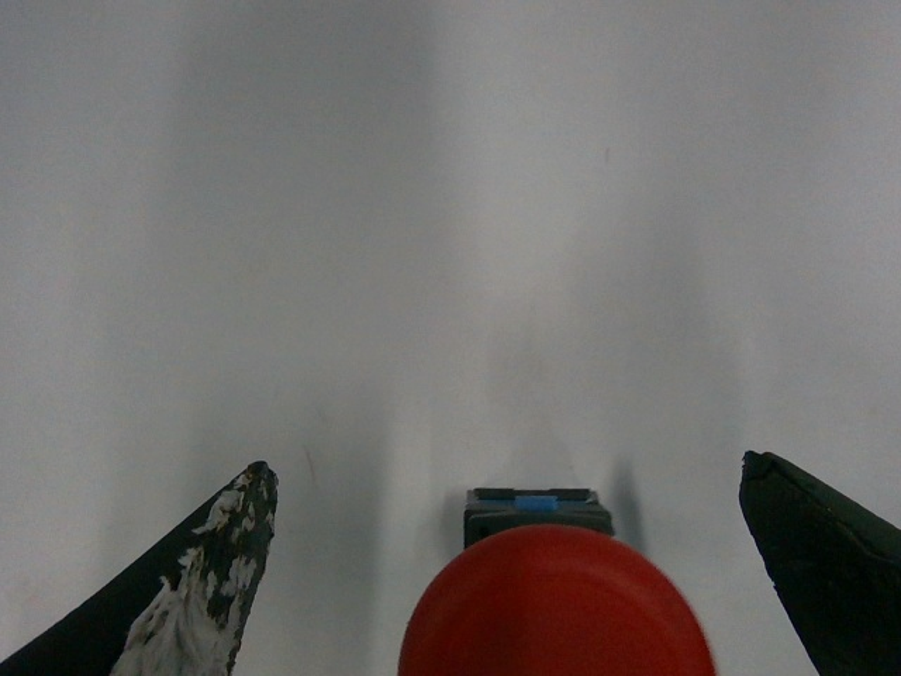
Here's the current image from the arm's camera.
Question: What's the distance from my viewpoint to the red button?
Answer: 3.1 in.

